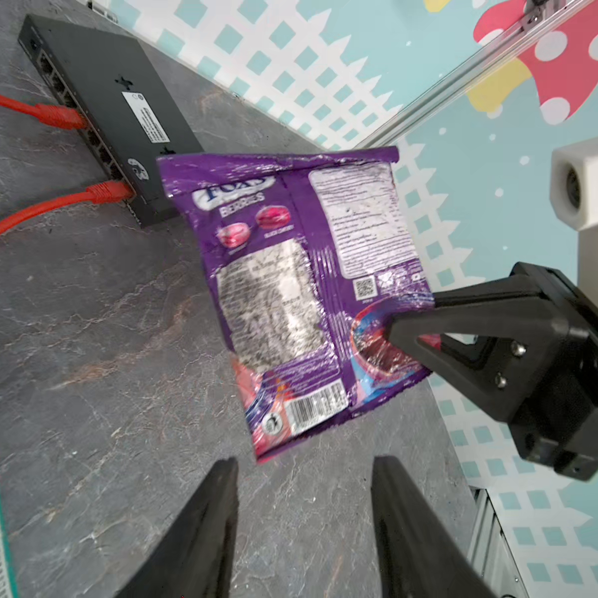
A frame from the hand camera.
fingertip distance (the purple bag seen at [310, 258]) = 10.3 centimeters
